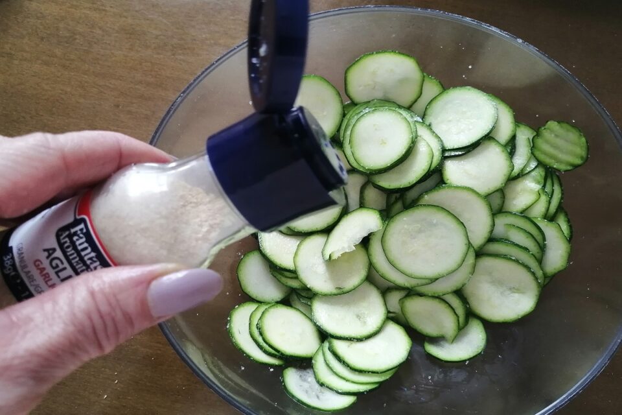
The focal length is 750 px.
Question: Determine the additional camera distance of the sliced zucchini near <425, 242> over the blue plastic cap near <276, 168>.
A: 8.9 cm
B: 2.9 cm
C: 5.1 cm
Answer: A

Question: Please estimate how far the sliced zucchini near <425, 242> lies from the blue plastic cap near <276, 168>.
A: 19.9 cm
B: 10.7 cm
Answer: B

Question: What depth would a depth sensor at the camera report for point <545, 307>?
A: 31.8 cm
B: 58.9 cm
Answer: A

